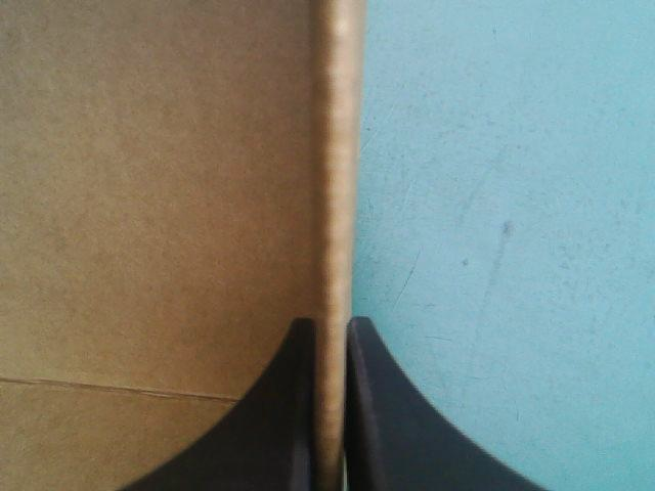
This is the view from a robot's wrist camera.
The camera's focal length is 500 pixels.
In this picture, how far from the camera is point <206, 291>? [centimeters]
17.5 cm.
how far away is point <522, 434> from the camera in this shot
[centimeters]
Close to 32.8 cm.
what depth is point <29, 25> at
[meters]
It's 0.159 m away.
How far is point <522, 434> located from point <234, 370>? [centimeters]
Best guess: 23.1 cm.
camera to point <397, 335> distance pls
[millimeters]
Somewhere near 340 mm.
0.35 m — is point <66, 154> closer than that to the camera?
yes
